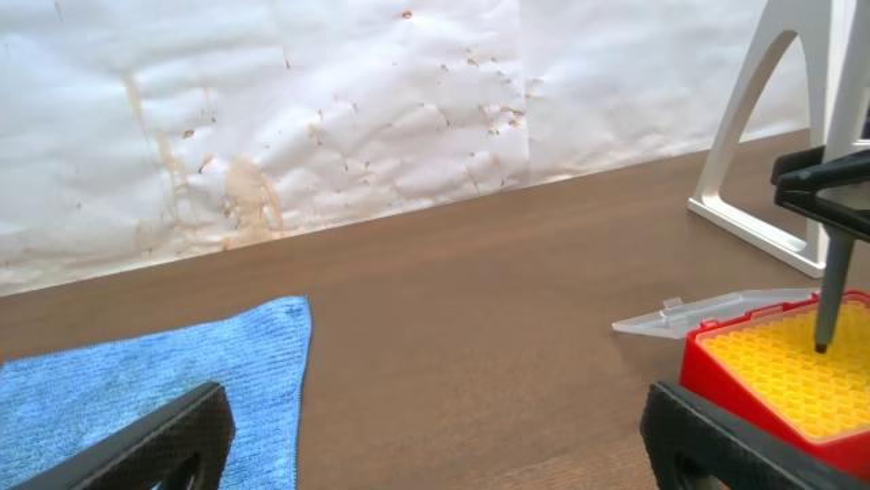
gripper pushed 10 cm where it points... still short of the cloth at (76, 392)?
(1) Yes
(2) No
1
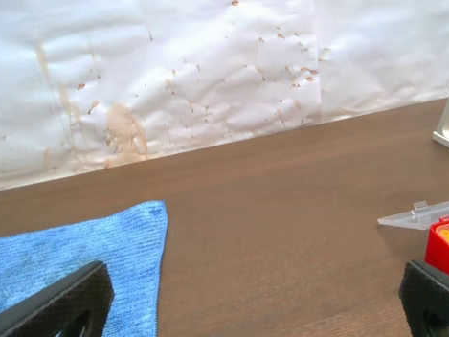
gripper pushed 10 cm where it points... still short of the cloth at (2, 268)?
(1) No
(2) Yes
2
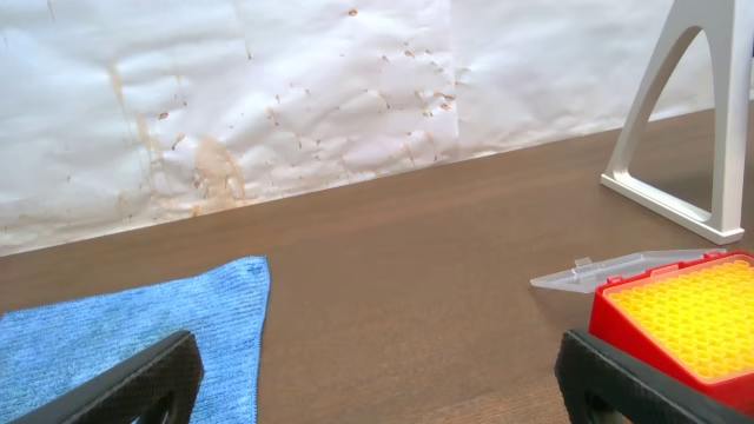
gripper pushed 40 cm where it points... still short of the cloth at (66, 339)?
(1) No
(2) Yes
1
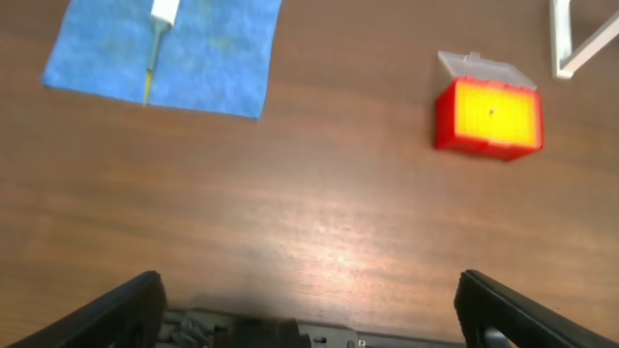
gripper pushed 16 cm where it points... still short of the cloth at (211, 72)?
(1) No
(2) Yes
2
